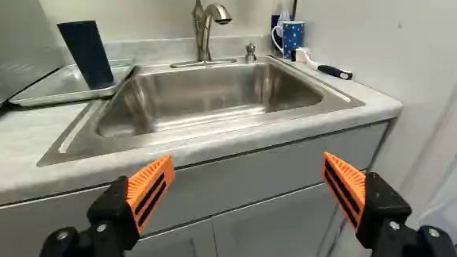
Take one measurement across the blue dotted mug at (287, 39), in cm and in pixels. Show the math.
True size ~ 13.2 cm
Edge pixels: (272, 38), (303, 40)
Size in pixels = sqrt((303 - 272)**2 + (40 - 38)**2) = 31 px
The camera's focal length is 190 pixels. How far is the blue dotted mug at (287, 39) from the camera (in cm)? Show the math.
Distance = focal length * true size / size in pixels = 190 * 13.2 / 31 = 80.9 cm
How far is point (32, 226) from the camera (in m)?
0.292
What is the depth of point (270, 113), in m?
0.413
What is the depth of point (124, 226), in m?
0.113
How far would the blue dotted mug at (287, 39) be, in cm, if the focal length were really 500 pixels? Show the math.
Distance = focal length * true size / size in pixels = 500 * 13.2 / 31 = 212.9 cm
